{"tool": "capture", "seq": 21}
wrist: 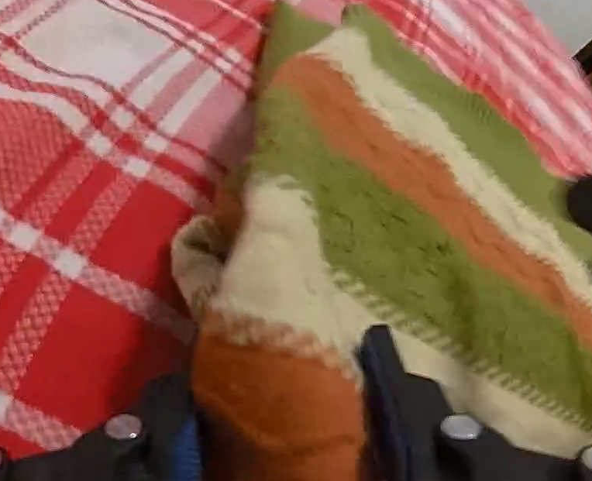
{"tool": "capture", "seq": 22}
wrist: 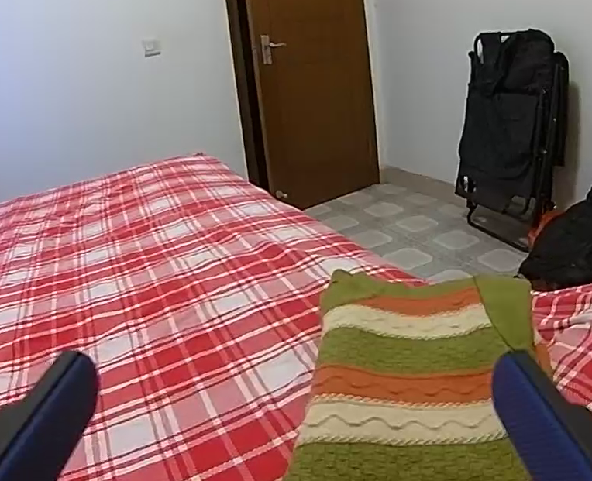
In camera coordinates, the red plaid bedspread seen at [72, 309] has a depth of 24.8 in.
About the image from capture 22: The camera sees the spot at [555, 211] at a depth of 72.4 in.
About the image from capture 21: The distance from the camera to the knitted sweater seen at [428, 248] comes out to 6.4 in.
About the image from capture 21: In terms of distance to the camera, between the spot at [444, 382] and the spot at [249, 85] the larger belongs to the spot at [249, 85].
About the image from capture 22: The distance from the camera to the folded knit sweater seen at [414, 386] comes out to 14.3 in.
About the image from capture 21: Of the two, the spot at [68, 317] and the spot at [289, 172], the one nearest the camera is the spot at [68, 317].
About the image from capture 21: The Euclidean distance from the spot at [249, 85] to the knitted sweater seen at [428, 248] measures 3.8 in.
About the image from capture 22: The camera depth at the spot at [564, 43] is 60.9 in.
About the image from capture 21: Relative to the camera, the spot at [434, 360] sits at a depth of 5.6 in.
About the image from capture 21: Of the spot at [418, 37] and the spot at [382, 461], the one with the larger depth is the spot at [418, 37].
